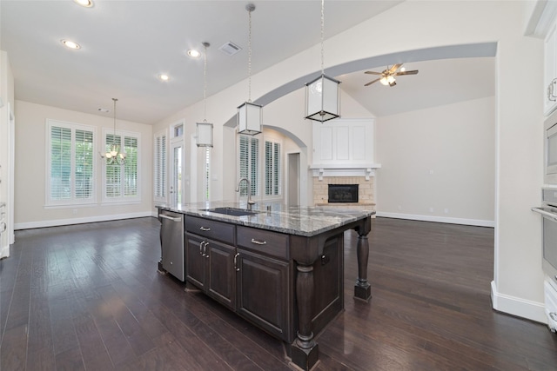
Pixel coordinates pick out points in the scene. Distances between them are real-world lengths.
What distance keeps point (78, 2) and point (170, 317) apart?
3.37 m

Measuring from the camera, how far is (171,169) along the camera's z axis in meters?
7.01

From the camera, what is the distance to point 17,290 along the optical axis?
97.7 inches

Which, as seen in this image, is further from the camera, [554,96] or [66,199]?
[66,199]

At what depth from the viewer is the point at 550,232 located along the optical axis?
173 cm

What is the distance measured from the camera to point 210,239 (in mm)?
2182

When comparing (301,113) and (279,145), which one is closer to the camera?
(301,113)

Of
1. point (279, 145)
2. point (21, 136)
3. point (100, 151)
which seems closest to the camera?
point (21, 136)

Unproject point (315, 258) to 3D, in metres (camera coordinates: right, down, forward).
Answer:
(0.23, 0.46, 1.48)

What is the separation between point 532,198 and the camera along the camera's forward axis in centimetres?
195

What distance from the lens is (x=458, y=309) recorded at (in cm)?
213

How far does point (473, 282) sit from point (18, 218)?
29.3 feet

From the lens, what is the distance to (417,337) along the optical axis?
1748 millimetres

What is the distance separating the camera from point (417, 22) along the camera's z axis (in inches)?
95.4

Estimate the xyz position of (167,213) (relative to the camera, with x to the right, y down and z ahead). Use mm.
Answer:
(-1351, 339, 2875)

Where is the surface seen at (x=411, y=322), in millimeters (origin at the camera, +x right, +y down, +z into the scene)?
(1087, 1126, 1933)

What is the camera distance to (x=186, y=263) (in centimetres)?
254

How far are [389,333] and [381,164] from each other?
21.3 feet

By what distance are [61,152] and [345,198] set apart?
8.17 metres

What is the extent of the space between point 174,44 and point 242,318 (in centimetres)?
361

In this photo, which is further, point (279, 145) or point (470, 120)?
point (279, 145)

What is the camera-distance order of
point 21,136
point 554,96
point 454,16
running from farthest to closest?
point 21,136 > point 454,16 > point 554,96

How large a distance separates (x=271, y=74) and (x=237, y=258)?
3185mm
